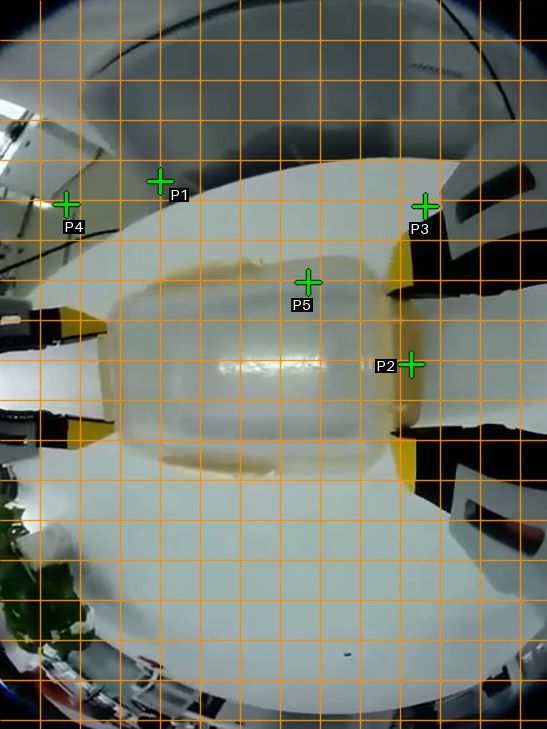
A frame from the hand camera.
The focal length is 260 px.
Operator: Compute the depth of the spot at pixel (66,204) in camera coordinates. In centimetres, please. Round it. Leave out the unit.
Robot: 144
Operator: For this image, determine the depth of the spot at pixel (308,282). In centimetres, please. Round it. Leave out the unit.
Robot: 18
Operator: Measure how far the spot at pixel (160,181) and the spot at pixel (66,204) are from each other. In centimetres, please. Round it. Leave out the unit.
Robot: 239
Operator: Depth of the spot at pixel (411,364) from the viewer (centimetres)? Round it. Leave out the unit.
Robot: 11
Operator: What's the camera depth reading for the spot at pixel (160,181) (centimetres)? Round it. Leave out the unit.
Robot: 21
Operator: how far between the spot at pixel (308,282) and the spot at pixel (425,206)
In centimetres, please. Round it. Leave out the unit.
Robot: 13
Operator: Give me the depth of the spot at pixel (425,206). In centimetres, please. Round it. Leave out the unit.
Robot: 17
